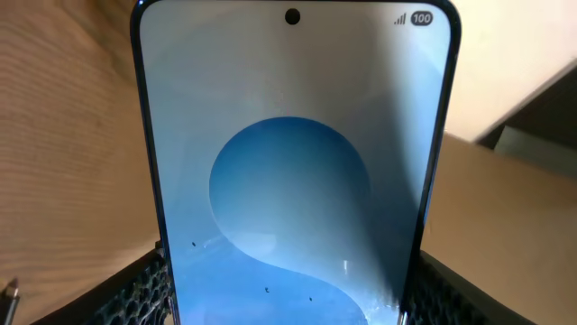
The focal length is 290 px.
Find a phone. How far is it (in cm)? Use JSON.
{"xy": [295, 88], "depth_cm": 7.0}
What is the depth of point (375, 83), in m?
0.069
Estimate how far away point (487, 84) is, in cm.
60.0
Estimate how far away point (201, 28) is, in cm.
6.6
